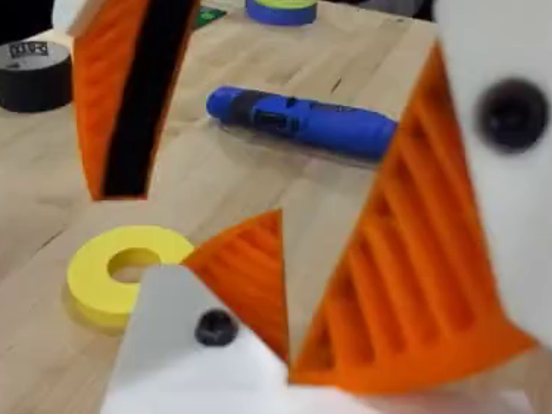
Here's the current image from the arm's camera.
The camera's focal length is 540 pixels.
deeper object, point (476,77) vs the black tape roll at pixel (31,74) = black tape roll at pixel (31,74)
point (212,146) distance from viewpoint (millimetres) = 544
point (197,112) camera distance (millimetres) = 599
point (274,125) z-depth (millimetres) = 545
depth at point (71,27) (millimetres) = 185
point (175,293) or point (0,382) farther away = point (0,382)
